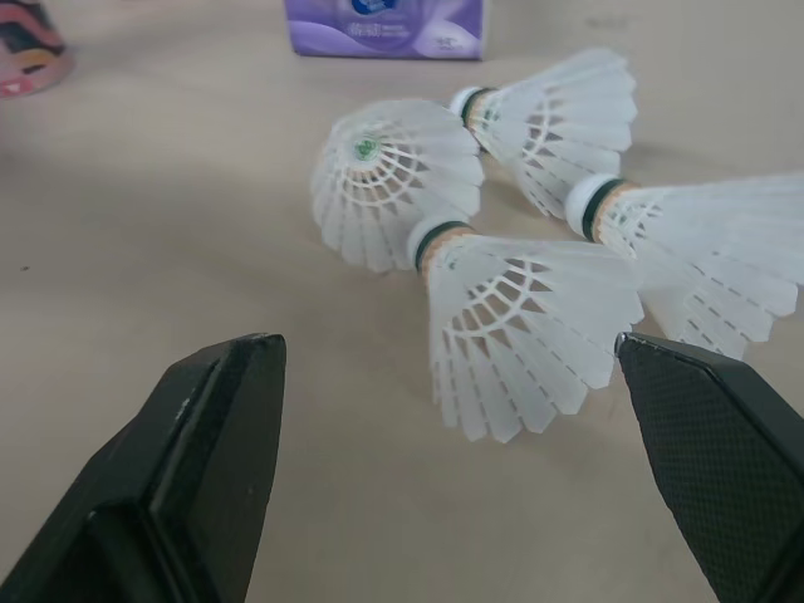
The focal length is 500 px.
### How wide is the white shuttlecock at (400, 162) where the fingers would close on it?
about 70 mm

